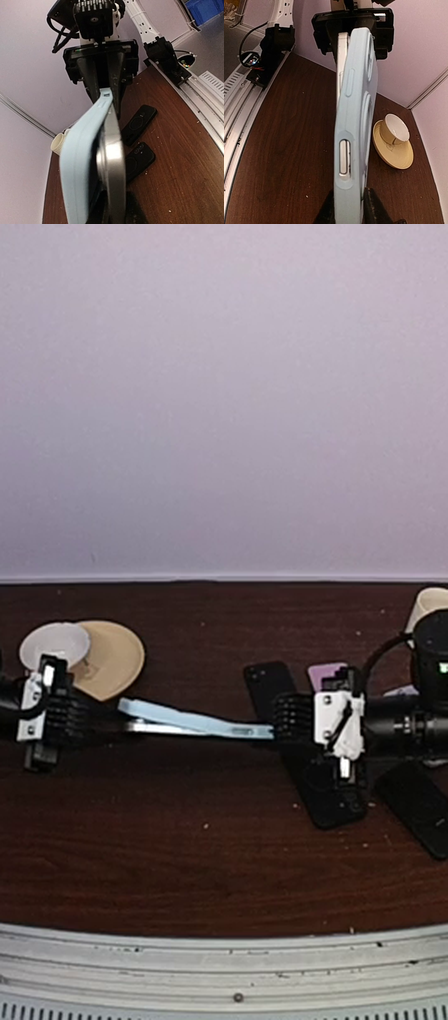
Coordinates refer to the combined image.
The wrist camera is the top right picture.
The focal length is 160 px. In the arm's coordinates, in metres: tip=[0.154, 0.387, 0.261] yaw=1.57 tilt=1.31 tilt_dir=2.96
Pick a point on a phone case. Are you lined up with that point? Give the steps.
Phone case: at (356, 117)
Going straight down, the gripper lands at: (283, 221)
Offset right in the picture: about -0.027 m (as if seen from straight overhead; perspective puts the point's pixel right of the landing spot)
Offset up in the picture: about 0.021 m
Picture right, in the arm's axes = (cos(yaw), sin(yaw)) = (cos(1.57), sin(1.57)) = (0.001, 1.000)
Picture up, in the arm's axes = (-sin(yaw), cos(yaw)) = (-1.000, 0.001)
Move = offset right * picture right + offset up * picture up = -0.027 * (0.001, 1.000) + 0.021 * (-1.000, 0.001) = (-0.021, -0.027) m
Goal = tip + move = (0.154, 0.387) + (-0.021, -0.027) = (0.133, 0.360) m
Distance to move = sqrt((-0.021)^2 + (-0.027)^2) = 0.034 m
Lined up (within 0.02 m)? 0.034 >= 0.02, so no
